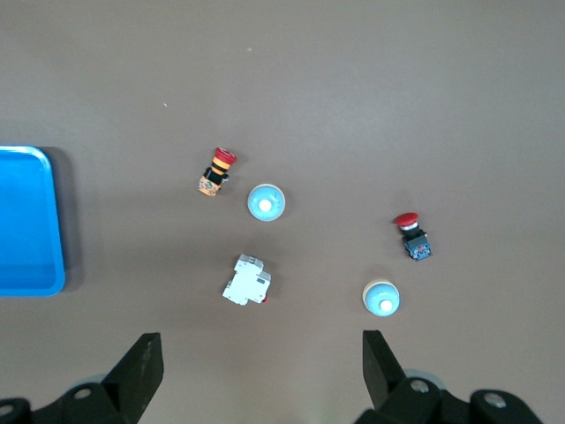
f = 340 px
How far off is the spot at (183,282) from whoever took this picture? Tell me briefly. The depth of the spot at (183,282) is 63.0 centimetres.
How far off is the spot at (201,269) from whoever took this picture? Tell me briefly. The depth of the spot at (201,269) is 62.5 centimetres.
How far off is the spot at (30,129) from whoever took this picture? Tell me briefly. The depth of the spot at (30,129) is 58.1 centimetres.
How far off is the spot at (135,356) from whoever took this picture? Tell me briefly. The depth of the spot at (135,356) is 12.6 centimetres.
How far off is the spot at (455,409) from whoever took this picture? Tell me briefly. The depth of the spot at (455,409) is 10.0 centimetres.
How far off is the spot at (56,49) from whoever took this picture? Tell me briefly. The depth of the spot at (56,49) is 55.6 centimetres.
